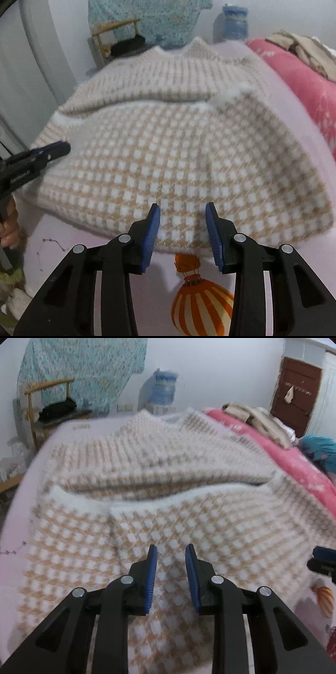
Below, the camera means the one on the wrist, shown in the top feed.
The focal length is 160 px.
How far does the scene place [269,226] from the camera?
0.095 meters

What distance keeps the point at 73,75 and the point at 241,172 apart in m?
1.614

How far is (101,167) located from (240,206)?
5.00 inches

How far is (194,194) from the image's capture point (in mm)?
124

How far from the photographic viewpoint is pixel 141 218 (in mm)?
118

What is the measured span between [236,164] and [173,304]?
12.4cm

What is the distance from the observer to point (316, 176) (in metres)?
0.080

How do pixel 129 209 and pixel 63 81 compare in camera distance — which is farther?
pixel 63 81

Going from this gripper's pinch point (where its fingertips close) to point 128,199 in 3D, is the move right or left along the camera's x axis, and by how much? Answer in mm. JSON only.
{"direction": "left", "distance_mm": 44}

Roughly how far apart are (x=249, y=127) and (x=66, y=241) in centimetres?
21.4

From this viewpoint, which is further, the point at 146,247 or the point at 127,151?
the point at 127,151

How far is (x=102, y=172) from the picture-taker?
14.2cm

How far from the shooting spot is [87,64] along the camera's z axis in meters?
1.233

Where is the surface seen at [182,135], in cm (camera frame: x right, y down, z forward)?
(1.4, -3.4, 16.2)

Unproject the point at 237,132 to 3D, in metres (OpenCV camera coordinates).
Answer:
(0.070, -0.037, 0.151)

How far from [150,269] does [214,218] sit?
0.197 ft

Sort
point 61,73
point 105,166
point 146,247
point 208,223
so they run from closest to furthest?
point 146,247, point 208,223, point 105,166, point 61,73

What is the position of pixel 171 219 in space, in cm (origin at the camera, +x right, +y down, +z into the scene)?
(0.2, 3.9, 11.7)

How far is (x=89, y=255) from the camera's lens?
6.5 cm

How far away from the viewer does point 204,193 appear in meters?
0.123

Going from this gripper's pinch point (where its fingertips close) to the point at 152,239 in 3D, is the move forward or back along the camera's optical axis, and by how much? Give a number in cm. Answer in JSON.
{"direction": "back", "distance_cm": 4.1}

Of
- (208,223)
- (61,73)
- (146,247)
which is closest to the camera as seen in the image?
(146,247)

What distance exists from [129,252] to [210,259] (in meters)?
0.063

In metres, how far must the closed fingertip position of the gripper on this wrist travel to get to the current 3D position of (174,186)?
0.024

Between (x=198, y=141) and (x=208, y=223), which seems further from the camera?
(x=198, y=141)

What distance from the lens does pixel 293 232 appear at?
84mm

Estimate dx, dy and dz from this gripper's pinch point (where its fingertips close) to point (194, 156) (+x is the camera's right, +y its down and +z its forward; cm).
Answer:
(1.2, -4.8, 1.6)
